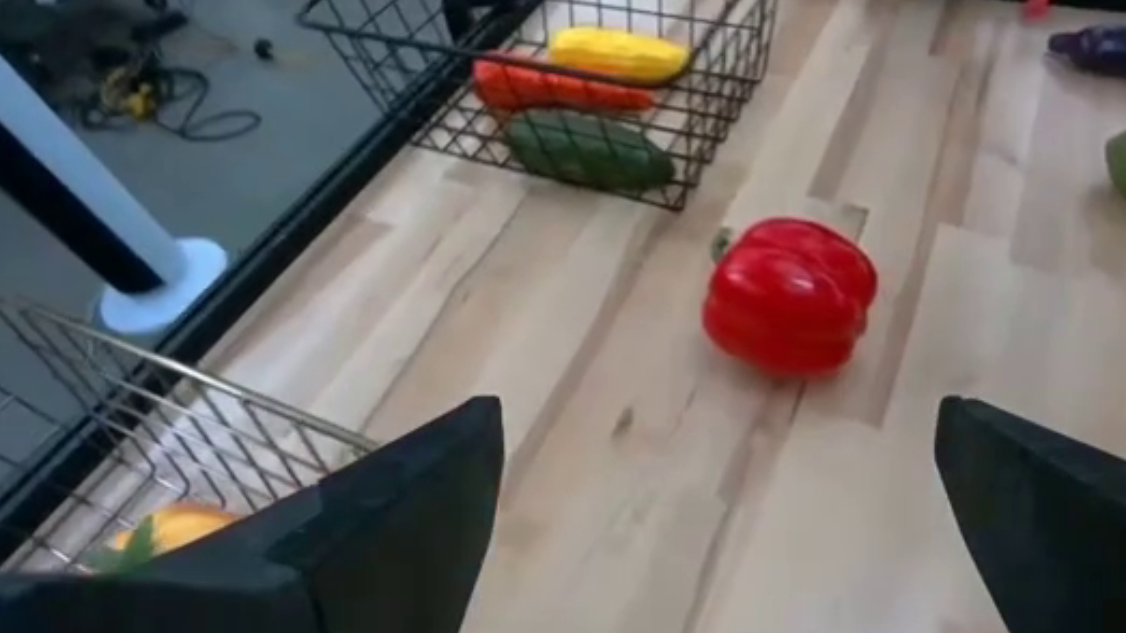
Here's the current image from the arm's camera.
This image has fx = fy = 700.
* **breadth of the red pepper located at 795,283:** 8.0 centimetres.
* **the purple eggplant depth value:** 50.1 centimetres.
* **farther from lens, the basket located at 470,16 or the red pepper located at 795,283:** The basket.
